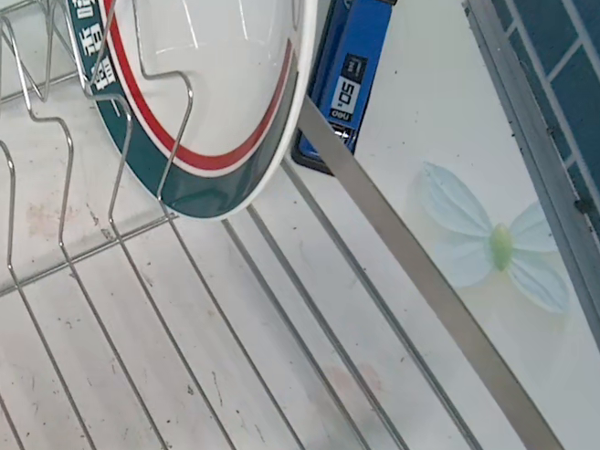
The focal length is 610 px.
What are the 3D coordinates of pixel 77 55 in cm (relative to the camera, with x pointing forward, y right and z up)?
(35.5, -12.6, 9.0)

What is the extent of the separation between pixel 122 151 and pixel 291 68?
0.136 m

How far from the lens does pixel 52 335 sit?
1.019ft

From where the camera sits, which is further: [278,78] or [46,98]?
[46,98]

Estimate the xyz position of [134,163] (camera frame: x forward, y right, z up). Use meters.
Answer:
(0.346, -0.091, 0.032)

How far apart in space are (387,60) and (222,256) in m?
0.198

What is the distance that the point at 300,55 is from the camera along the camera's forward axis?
9.69 inches

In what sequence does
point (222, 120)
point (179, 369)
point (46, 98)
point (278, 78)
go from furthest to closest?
point (46, 98) > point (179, 369) > point (222, 120) > point (278, 78)

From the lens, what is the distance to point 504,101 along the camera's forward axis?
21.11 inches

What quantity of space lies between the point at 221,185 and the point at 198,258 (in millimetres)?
78

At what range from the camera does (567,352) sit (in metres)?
0.407

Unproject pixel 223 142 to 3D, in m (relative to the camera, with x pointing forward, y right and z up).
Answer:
(0.298, -0.037, 0.034)

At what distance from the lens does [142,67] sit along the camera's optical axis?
338mm

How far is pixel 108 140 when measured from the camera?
1.274 ft

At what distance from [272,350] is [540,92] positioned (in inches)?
13.56

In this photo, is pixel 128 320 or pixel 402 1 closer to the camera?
pixel 128 320

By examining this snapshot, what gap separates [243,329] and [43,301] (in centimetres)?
11.3

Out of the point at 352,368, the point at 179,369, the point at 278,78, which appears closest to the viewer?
the point at 278,78

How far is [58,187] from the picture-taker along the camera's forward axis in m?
0.360

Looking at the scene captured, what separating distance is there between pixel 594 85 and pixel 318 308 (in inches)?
11.20

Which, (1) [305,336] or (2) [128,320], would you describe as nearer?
(2) [128,320]

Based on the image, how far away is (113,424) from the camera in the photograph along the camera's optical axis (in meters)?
0.296

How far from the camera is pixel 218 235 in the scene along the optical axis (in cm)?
37.6
